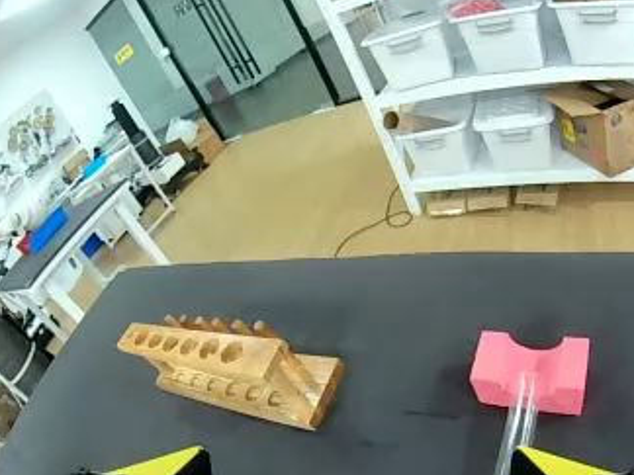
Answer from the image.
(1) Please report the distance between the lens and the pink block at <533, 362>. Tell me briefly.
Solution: That's 0.25 metres.
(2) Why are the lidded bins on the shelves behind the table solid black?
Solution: The bins on the shelves aren't black; they are whitish and translucent.
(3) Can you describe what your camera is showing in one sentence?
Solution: A dark tabletop holds a wooden test tube rack and a pink notched block with a clear glass tube resting against it, in a room with storage shelves, a side bench and glass doors.
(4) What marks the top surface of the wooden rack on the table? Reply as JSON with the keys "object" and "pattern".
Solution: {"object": "wooden rack", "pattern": "a row of round holes"}
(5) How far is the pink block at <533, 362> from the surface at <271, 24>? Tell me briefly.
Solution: I get 3.76 metres.
